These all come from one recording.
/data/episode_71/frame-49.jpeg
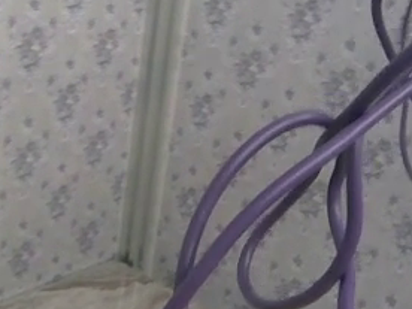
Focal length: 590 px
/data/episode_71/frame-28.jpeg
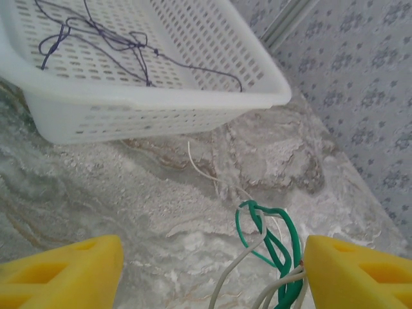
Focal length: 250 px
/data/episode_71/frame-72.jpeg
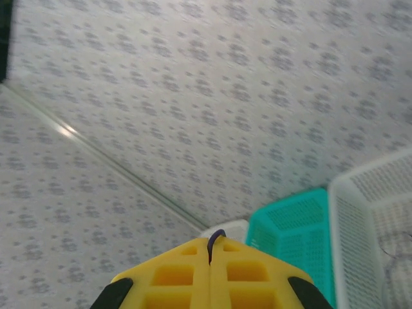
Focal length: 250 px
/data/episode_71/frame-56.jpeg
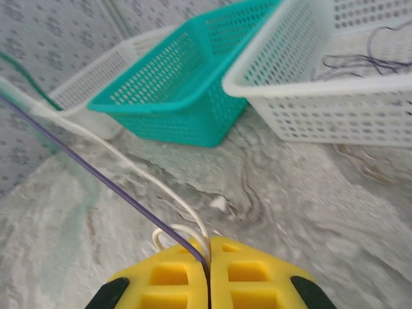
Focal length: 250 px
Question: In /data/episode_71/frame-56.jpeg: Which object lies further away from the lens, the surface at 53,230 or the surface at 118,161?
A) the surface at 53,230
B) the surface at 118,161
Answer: B

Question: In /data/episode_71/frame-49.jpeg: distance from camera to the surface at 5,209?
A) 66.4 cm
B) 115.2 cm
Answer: A

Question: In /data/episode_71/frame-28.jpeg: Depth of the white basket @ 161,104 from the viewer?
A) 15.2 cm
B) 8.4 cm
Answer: A

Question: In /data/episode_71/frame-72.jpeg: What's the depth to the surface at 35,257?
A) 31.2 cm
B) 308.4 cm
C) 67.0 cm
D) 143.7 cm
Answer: C

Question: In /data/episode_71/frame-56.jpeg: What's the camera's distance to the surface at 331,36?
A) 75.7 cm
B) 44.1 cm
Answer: B

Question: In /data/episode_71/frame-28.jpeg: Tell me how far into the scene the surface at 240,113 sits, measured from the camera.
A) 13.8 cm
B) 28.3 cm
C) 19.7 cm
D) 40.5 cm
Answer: B

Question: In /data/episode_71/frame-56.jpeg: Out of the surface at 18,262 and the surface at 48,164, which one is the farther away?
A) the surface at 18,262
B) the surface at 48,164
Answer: B

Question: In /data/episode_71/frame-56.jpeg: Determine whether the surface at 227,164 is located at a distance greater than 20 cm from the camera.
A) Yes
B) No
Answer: A

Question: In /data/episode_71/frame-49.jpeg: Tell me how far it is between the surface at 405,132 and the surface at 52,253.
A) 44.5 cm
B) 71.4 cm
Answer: A

